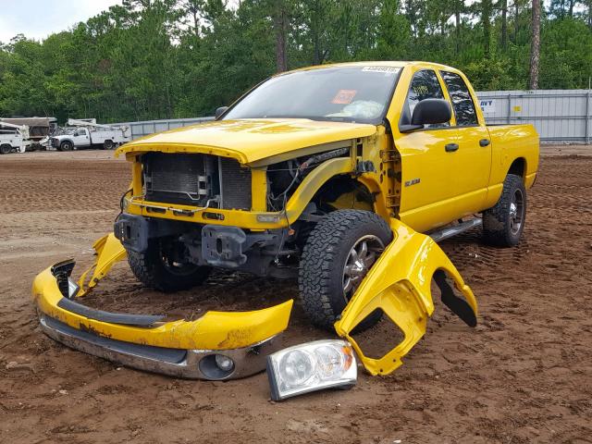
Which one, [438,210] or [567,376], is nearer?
[567,376]

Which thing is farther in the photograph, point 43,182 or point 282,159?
point 43,182

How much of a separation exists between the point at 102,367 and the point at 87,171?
17399 mm

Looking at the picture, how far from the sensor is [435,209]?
5.68 meters

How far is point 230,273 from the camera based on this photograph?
620 centimetres

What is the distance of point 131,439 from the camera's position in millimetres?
3082

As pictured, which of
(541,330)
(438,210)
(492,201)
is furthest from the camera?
(492,201)

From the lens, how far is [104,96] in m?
60.3

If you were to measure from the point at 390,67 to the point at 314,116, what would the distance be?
96 cm

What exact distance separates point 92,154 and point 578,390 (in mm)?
32544

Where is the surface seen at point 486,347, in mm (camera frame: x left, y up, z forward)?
(-1272, -839, 4227)

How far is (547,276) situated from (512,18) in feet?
199

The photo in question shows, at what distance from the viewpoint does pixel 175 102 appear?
5694 cm

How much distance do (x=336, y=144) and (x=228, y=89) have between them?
4717 centimetres

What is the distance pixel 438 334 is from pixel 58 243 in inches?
212

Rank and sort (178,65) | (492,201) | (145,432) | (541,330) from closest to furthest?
(145,432)
(541,330)
(492,201)
(178,65)

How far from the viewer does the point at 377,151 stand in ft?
16.1

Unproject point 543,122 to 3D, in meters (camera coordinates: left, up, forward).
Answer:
(-10.14, 4.08, 25.89)

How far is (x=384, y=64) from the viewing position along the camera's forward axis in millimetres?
5664

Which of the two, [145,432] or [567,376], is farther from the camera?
[567,376]

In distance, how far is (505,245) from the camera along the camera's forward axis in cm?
725

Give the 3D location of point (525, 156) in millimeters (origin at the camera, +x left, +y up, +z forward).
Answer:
(-2722, 772, 7480)

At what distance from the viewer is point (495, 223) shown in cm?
711
